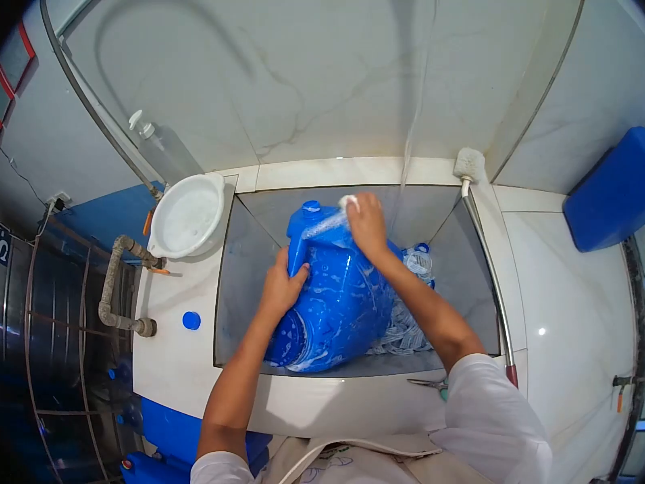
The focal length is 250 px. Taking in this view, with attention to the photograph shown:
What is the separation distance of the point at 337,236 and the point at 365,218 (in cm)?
5.9

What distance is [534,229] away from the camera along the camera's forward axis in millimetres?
448

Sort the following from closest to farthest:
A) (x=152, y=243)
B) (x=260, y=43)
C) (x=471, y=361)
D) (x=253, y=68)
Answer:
1. (x=471, y=361)
2. (x=260, y=43)
3. (x=253, y=68)
4. (x=152, y=243)

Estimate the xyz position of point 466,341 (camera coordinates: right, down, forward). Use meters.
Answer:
(0.209, 0.146, 0.298)

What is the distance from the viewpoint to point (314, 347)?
1.356 feet

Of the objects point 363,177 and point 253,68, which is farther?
point 363,177

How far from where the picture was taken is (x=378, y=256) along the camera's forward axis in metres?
0.410

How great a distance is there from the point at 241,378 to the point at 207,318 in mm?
216

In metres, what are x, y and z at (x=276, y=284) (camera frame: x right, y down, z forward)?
(-0.075, 0.069, 0.401)

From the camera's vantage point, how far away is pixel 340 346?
45.4cm

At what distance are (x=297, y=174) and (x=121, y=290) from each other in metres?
1.825

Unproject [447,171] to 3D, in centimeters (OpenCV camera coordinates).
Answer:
(31.1, -17.9, 55.0)

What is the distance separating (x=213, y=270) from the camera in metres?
0.520

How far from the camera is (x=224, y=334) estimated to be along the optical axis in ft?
1.650

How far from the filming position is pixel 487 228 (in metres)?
0.477

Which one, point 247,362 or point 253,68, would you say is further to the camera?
point 253,68

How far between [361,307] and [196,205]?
1.406 ft

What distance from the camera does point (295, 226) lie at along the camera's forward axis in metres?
0.462

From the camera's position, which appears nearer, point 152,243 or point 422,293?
point 422,293

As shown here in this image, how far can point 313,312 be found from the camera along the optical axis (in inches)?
16.91

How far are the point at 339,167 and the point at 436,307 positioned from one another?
39.5 cm

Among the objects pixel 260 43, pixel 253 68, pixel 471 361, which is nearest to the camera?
pixel 471 361

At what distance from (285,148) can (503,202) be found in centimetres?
56.4
